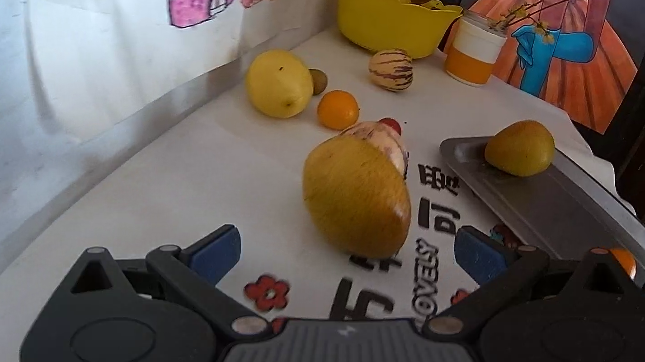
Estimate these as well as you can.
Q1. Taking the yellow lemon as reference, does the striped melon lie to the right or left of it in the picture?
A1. right

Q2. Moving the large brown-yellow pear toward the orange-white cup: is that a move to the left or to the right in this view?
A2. right

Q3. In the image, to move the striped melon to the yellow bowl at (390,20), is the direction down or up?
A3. up

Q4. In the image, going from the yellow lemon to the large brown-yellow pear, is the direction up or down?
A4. down

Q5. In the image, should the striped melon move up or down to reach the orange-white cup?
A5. up

